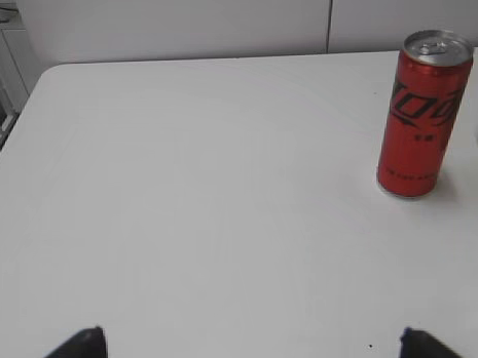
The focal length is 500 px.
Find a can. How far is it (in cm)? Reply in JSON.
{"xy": [435, 62], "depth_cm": 40.7}
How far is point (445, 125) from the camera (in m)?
0.440
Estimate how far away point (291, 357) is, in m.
0.376
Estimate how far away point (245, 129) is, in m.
0.577
